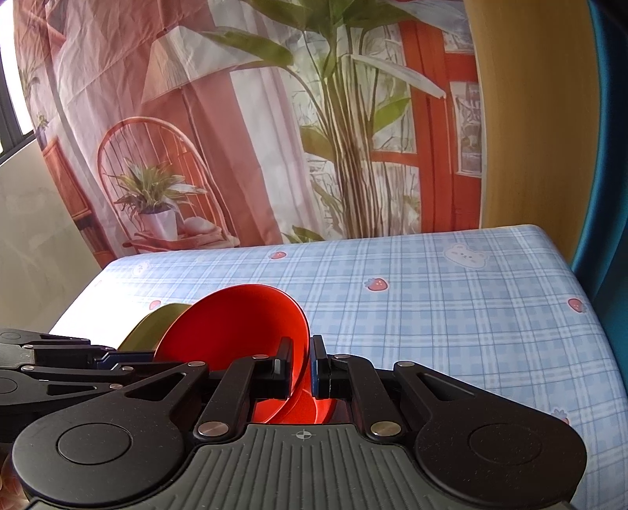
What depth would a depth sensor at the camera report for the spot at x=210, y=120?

approx. 479 mm

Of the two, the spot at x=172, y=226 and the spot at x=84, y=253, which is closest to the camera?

the spot at x=172, y=226

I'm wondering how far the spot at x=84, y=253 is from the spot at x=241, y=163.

approx. 995 mm

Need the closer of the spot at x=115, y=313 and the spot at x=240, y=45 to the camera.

the spot at x=240, y=45

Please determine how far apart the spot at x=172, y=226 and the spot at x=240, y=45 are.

approx. 465 mm

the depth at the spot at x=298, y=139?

approx. 465 mm

